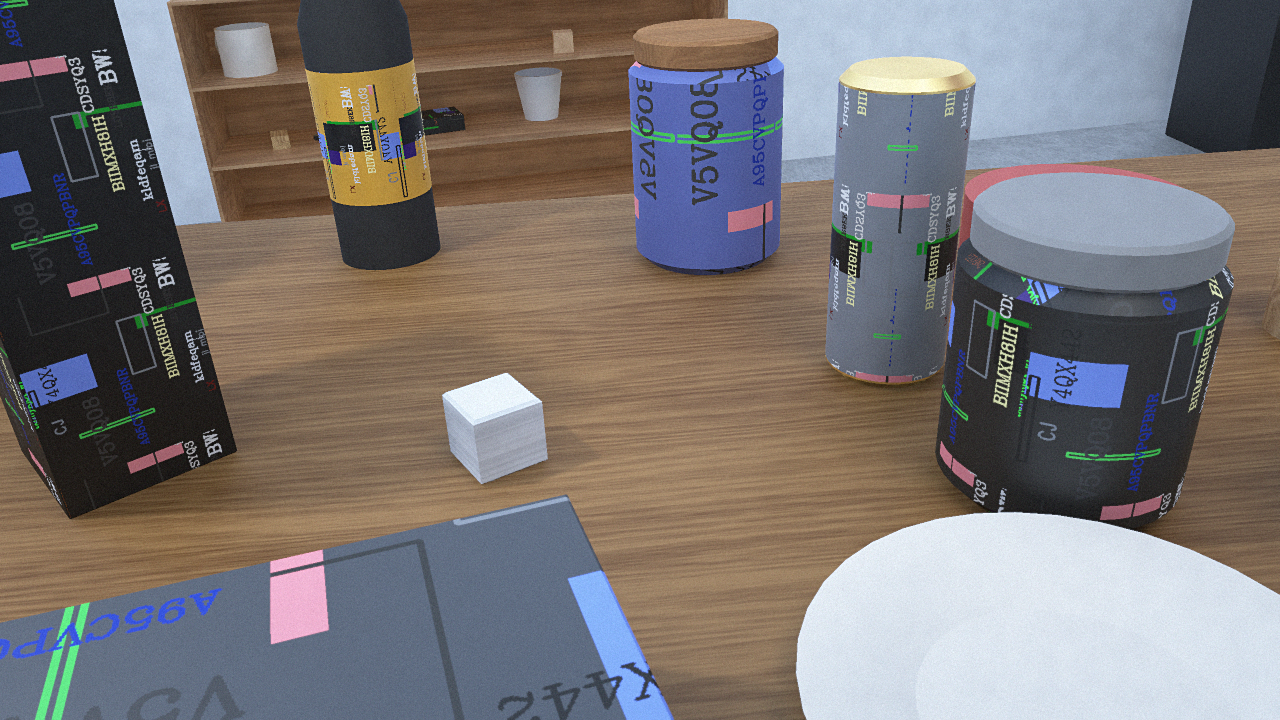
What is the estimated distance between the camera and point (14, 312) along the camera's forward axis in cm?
33.7

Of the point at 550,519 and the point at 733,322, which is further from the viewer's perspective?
the point at 733,322

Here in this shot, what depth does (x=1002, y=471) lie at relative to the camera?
33.5cm

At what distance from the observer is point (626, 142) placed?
6.554 feet

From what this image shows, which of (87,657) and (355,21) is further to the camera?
(355,21)

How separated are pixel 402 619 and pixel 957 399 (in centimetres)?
21.0

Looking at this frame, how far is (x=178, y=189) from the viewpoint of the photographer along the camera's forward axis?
258.7cm

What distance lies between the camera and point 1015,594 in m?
0.305

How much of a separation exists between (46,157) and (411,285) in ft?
0.804

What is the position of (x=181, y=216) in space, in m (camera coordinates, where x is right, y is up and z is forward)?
(-1.221, 0.382, 2.619)

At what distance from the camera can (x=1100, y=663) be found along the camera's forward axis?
0.281 metres

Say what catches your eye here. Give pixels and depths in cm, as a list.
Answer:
- block (495, 427): 37.3 cm

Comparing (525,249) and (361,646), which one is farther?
(525,249)

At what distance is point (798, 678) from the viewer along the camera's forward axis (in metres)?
0.265

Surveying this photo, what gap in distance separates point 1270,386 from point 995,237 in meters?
0.197

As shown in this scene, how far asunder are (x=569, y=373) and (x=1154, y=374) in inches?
9.74

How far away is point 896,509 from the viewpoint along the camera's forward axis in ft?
1.168

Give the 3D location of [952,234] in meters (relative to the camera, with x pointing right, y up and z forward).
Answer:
(0.129, 0.052, 0.407)
